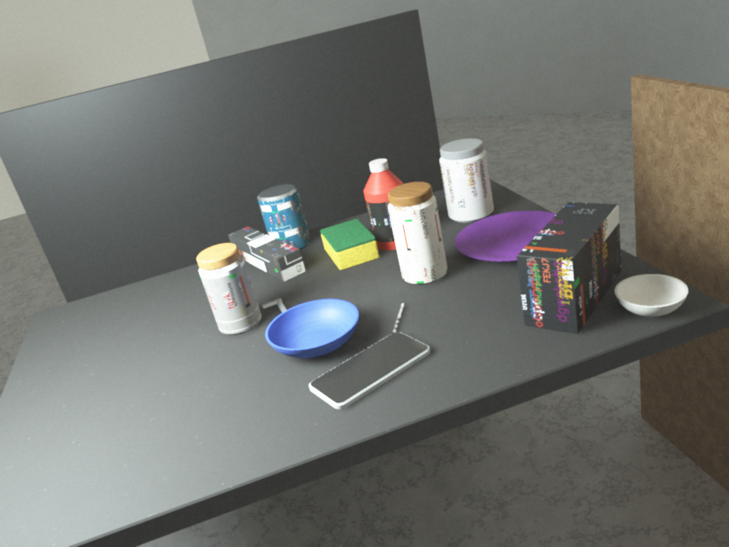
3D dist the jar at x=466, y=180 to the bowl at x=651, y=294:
39.6 cm
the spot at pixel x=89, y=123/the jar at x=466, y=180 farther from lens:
the spot at pixel x=89, y=123
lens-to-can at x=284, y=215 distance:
117.4 cm
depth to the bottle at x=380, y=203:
109.1 cm
